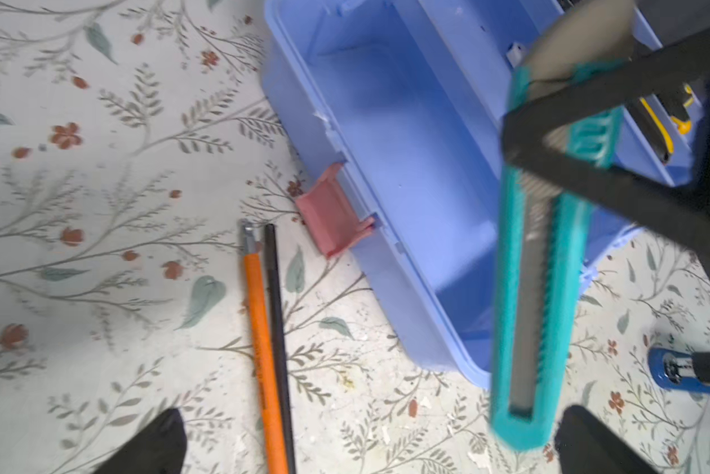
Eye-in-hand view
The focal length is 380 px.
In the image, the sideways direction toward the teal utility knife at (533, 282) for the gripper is right.
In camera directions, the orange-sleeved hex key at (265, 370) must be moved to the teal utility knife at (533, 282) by 12.3 cm to the right, 6.5 cm up and 8.9 cm back.
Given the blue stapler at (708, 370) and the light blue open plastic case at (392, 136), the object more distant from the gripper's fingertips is the blue stapler.
